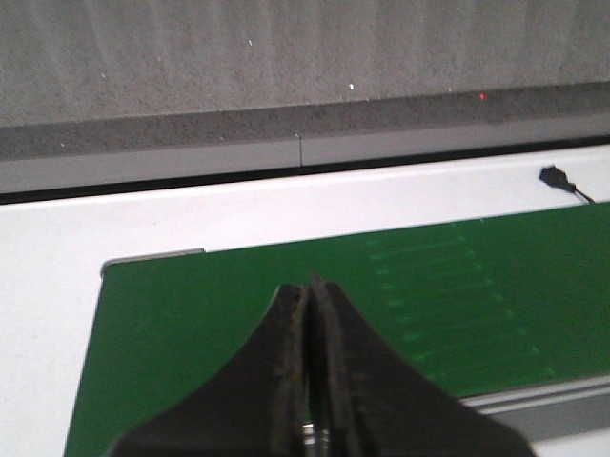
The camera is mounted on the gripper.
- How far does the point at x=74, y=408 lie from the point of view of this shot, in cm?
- Roughly 27.8 centimeters
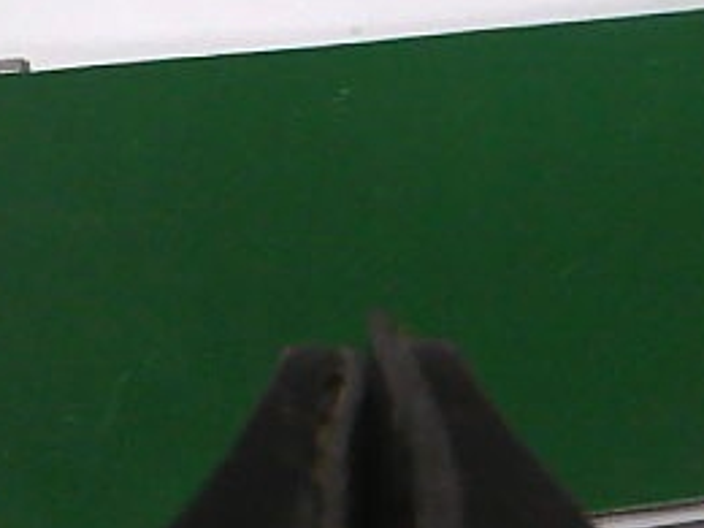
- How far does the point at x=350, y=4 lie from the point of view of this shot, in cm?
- Roughly 48.6 centimeters
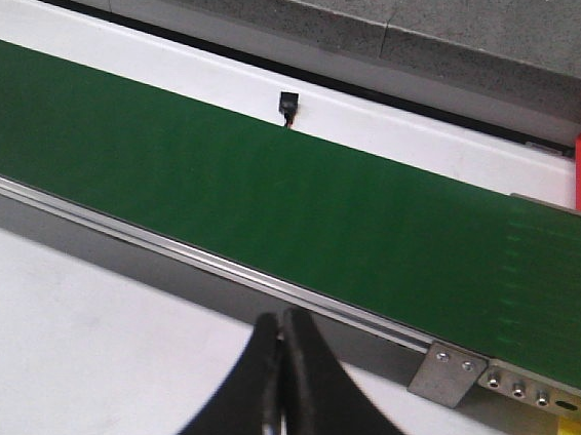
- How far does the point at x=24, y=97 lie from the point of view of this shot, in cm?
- Roughly 44.0 centimeters
